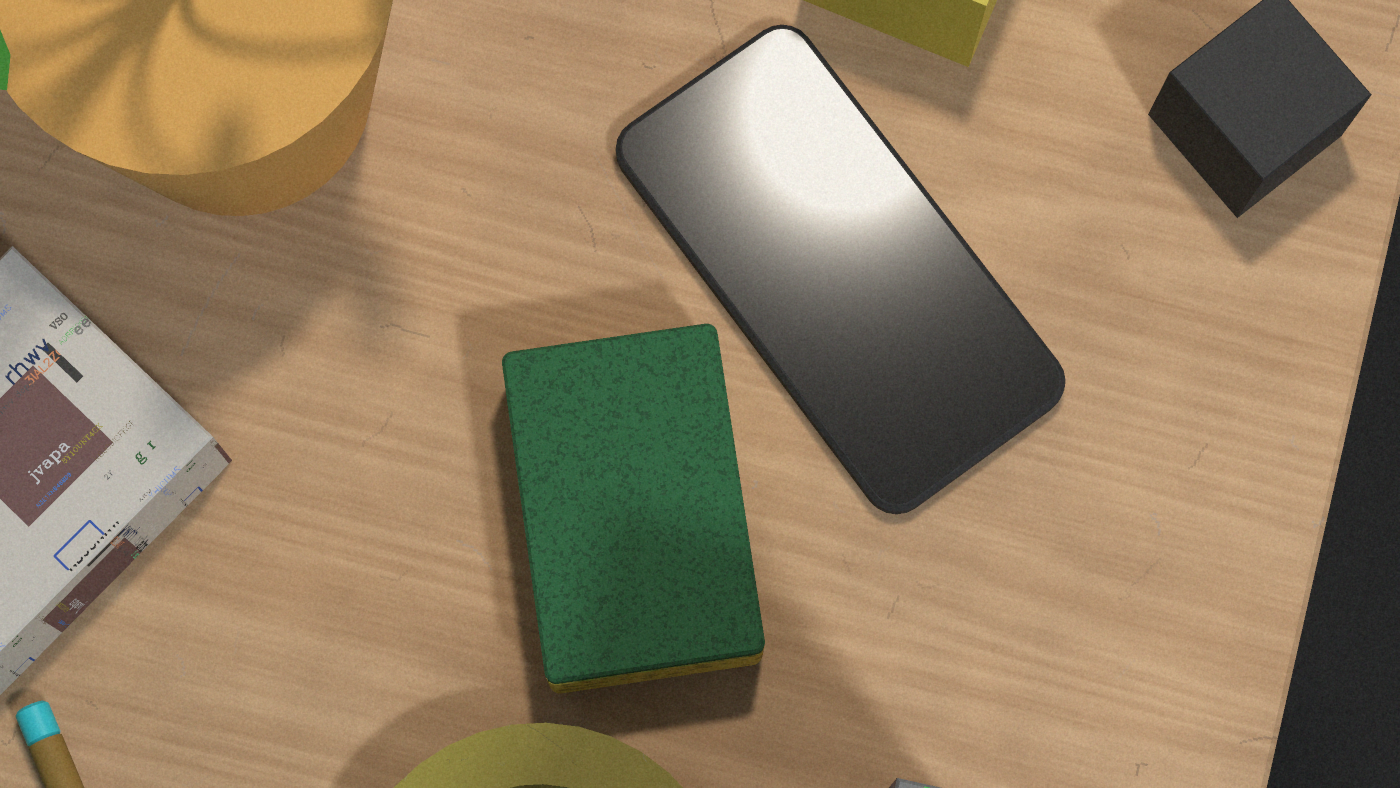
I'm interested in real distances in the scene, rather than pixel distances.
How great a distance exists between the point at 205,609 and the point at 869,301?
0.219m

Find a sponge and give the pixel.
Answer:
(633, 508)

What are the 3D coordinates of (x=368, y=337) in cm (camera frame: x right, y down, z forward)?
(-10.1, -1.7, 90.0)

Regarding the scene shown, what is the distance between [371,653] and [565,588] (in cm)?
6.8

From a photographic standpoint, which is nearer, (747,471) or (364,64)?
(364,64)

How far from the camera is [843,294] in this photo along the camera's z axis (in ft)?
2.934

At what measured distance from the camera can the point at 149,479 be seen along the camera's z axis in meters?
0.852

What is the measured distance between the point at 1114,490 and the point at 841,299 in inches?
3.94

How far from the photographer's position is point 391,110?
915 millimetres

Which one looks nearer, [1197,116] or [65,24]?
[65,24]

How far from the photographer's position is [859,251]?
89.7 centimetres

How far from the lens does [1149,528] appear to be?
888 mm

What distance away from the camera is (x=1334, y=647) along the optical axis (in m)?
1.687

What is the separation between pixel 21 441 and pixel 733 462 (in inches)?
8.09

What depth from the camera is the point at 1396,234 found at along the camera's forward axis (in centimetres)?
173.7

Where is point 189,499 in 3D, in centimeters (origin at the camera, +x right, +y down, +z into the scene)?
(-15.2, 3.2, 88.4)

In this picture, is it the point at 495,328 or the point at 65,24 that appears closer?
the point at 65,24

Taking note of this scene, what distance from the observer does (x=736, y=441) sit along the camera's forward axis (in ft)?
2.931
